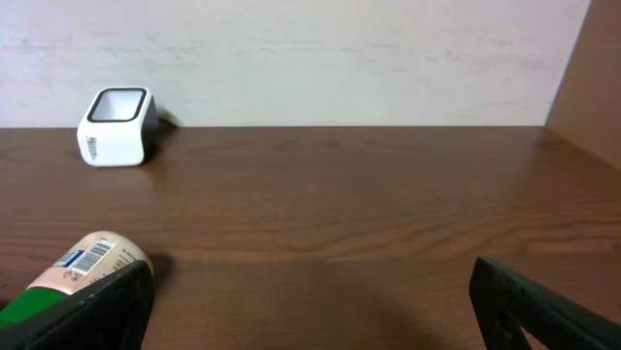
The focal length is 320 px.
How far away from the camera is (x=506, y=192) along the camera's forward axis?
1.398ft

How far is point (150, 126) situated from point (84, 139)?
0.306 ft

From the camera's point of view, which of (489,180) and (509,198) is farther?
(489,180)

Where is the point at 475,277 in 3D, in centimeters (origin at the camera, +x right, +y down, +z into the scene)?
(5.1, 3.1, 9.5)

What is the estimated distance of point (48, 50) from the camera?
1.685 ft

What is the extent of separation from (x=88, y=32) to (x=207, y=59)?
7.41 inches

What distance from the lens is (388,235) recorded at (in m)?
0.347

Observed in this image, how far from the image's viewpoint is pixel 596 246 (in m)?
0.338

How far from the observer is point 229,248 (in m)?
0.328

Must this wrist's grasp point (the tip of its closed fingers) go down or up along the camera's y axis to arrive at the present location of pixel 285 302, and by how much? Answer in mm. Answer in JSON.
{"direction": "down", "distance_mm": 77}

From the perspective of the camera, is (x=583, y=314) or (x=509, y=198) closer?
(x=583, y=314)

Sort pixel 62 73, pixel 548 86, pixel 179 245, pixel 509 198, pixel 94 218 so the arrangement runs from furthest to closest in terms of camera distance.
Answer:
1. pixel 548 86
2. pixel 62 73
3. pixel 509 198
4. pixel 94 218
5. pixel 179 245

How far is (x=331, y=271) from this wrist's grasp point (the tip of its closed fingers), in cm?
21.9

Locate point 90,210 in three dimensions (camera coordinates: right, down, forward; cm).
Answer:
(-26.3, 4.5, 37.8)

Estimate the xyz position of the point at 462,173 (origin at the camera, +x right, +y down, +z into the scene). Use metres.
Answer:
(0.231, 0.000, 0.467)

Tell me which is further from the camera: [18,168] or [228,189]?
[18,168]

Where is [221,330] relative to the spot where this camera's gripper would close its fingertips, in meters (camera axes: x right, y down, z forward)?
(-0.069, 0.090, 0.156)

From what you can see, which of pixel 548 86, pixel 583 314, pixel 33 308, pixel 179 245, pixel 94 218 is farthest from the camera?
pixel 548 86

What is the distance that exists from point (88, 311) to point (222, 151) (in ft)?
1.505

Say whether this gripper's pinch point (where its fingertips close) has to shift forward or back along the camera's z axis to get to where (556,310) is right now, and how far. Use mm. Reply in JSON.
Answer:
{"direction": "back", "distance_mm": 29}

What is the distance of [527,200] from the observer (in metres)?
0.409

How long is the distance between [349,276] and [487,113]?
0.484m

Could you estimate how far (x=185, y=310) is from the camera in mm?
264

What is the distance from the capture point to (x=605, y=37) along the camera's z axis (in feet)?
1.646

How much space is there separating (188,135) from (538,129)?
67.1 cm

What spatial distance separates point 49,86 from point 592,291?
0.799 metres

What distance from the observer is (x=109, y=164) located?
0.458m
